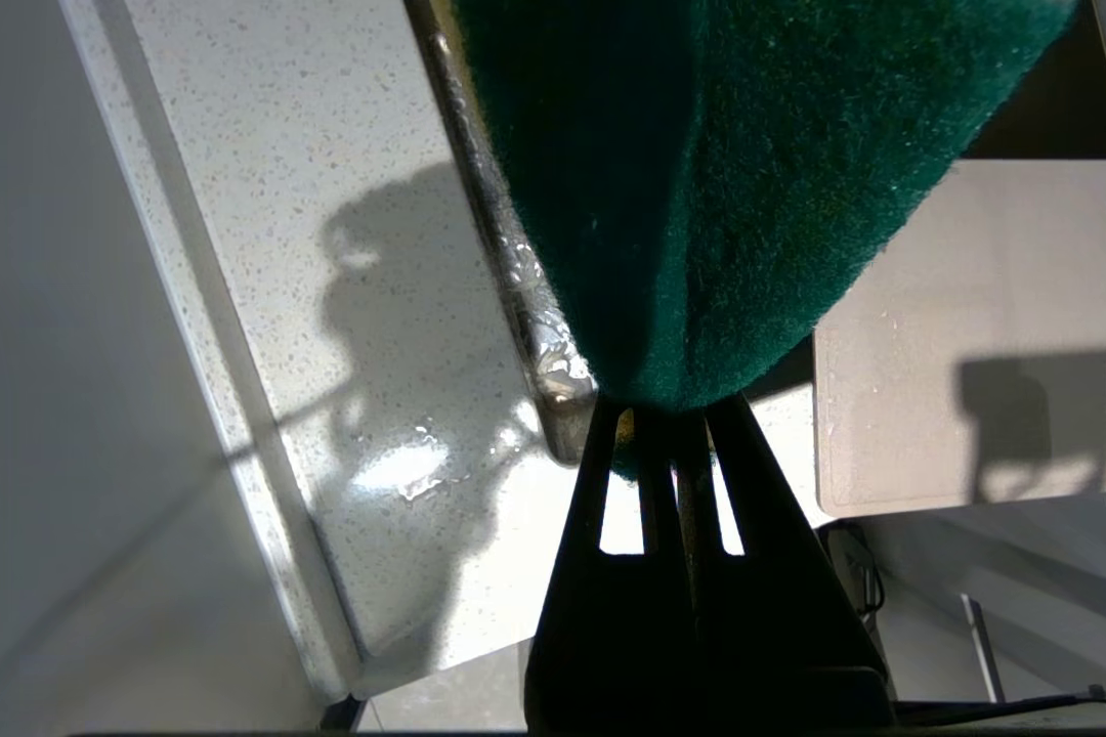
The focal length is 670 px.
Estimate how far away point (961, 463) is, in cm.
41.9
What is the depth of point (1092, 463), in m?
0.436
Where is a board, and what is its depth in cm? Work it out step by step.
Pixel: (1019, 316)
Edge pixels: (1038, 161), (1038, 497)
Apparent size = 497 − 161 = 336 px
Real size ≈ 21.7 cm
Distance from the camera = focal length × real size / apparent size = 670 × 21.7 / 336 = 43.3 cm
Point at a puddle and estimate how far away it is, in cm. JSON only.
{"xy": [405, 470], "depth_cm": 41.8}
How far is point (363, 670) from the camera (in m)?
0.421
